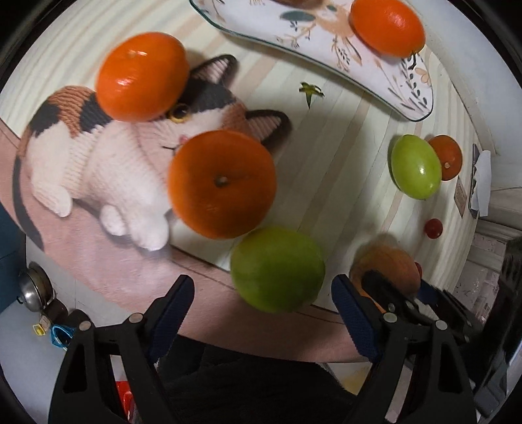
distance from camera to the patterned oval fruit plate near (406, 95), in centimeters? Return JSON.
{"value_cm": 14.3}
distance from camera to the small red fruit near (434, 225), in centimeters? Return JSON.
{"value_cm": 17.8}
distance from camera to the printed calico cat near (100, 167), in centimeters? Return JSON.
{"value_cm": 10.8}
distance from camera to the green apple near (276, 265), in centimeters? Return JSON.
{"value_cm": 10.5}
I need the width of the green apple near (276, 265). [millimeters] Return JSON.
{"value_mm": 57}
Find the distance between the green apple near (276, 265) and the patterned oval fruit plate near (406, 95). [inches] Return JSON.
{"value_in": 8.9}
